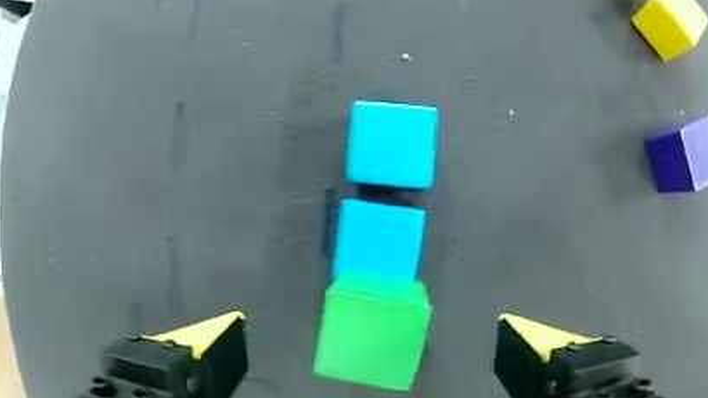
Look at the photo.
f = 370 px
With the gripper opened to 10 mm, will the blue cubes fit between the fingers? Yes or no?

No

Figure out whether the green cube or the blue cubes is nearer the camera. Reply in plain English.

Comparing how far the blue cubes and the green cube are from the camera, the nearer is the green cube.

